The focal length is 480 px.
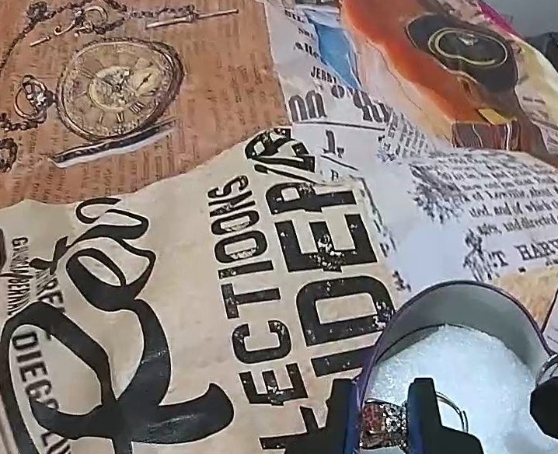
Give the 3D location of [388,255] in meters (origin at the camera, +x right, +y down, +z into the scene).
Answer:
(0.049, 0.013, 0.211)

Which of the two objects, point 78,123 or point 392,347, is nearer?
point 392,347

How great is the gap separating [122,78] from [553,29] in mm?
1688

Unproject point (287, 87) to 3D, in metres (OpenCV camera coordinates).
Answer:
(0.004, -0.125, 0.417)

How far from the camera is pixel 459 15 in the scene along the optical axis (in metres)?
0.59

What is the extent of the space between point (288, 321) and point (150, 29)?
0.41m

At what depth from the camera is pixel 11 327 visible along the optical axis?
18.9 cm

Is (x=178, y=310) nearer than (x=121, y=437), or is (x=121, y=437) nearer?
(x=121, y=437)

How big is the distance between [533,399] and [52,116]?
43.9 cm

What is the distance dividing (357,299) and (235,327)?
53 millimetres

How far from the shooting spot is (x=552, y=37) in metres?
1.29

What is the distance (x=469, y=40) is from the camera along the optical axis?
1.850 feet

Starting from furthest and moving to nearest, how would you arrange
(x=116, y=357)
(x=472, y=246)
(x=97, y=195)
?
(x=97, y=195) > (x=472, y=246) > (x=116, y=357)

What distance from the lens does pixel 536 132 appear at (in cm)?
47.8

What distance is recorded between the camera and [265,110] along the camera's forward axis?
0.40 metres

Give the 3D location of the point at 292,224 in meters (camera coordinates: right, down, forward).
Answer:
(0.006, -0.001, 0.215)

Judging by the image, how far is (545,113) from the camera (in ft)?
1.70

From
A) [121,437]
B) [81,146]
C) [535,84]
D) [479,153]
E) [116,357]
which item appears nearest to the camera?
[121,437]

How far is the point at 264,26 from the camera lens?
1.594 ft

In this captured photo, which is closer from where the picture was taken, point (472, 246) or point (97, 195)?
point (472, 246)

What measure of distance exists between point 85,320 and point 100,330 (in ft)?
0.03

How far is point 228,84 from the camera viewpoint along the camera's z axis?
0.43m

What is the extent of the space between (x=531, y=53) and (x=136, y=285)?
598 mm
